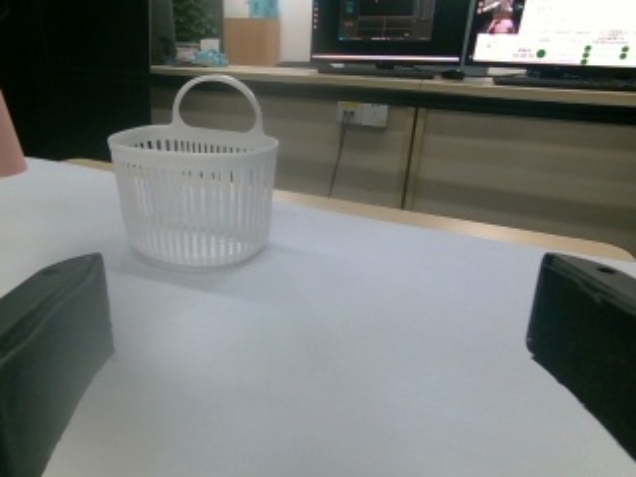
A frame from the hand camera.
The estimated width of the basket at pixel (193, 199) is 5.1 in.
